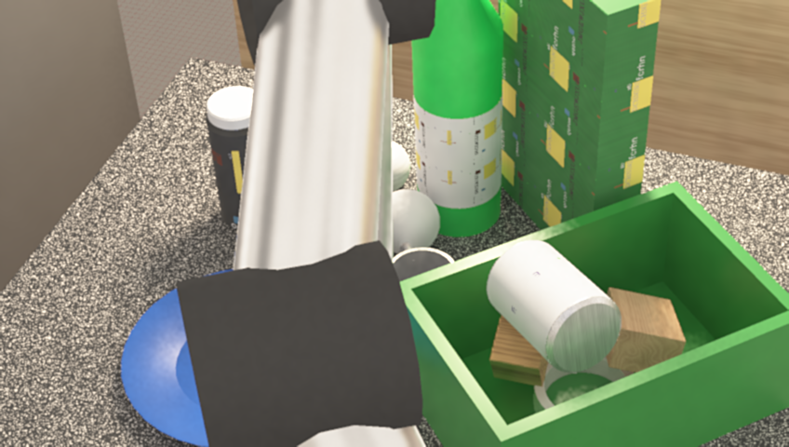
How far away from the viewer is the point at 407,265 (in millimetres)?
1365

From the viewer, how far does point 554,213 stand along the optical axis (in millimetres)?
1451

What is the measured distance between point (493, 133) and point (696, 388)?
1.131ft

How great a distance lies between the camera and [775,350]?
123.7 centimetres

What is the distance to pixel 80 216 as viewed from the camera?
153.9 centimetres

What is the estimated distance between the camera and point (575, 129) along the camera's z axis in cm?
134.6

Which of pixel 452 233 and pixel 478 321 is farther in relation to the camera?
pixel 452 233

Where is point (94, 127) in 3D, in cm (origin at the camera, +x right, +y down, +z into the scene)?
(-36.9, -11.8, 176.4)

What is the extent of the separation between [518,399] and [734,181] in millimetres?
394

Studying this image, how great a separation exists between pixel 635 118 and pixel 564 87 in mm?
73

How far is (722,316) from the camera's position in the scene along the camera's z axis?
134.0 centimetres

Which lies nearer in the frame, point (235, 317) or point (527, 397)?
point (235, 317)

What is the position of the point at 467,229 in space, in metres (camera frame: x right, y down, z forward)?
(0.076, 0.006, 1.486)

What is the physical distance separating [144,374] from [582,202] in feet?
1.471

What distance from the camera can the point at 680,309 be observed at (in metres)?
1.398

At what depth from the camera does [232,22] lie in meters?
3.484

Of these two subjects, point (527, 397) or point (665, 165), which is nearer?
point (527, 397)
